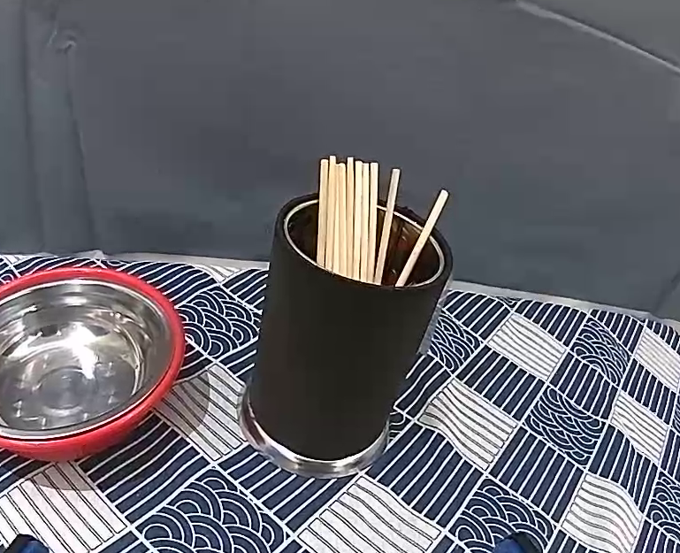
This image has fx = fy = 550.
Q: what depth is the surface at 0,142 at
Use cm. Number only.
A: 42.6
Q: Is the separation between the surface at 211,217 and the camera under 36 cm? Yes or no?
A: No
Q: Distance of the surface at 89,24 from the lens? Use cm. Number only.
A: 38.2
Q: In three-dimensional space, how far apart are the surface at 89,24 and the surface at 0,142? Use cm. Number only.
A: 14.4
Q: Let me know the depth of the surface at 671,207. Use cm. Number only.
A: 55.7
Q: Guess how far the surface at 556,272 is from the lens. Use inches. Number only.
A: 23.8
